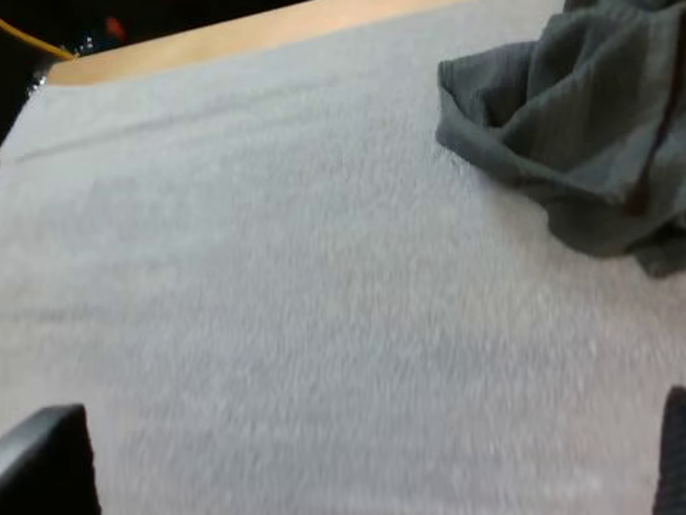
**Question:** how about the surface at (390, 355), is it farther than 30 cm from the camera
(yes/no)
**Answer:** yes

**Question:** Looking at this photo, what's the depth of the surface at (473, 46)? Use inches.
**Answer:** The range from the camera to the surface at (473, 46) is 27.2 in.

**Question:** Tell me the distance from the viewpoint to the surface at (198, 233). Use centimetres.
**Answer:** From where the picture was taken, the surface at (198, 233) is about 71.9 cm away.

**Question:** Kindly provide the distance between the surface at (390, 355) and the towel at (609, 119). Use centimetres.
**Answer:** The segment joining the surface at (390, 355) and the towel at (609, 119) has a length of 19.8 cm.

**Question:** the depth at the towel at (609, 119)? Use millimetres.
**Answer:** The distance between the lens and the towel at (609, 119) is 535 mm.

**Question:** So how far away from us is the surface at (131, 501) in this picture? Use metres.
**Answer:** The depth of the surface at (131, 501) is 0.580 m.

